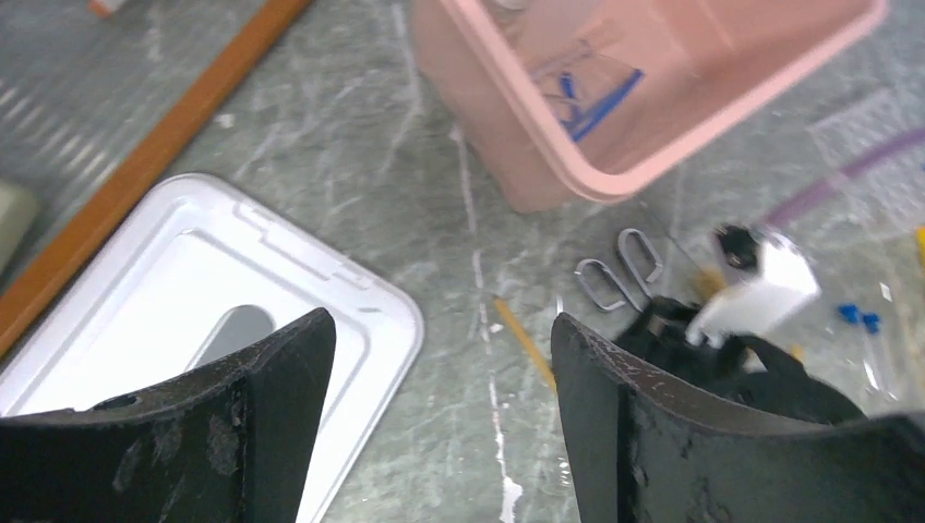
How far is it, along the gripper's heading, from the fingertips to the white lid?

around 12.0 centimeters

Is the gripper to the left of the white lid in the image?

no

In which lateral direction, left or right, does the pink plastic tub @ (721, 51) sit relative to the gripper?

right

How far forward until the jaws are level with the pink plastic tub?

around 33.7 centimeters

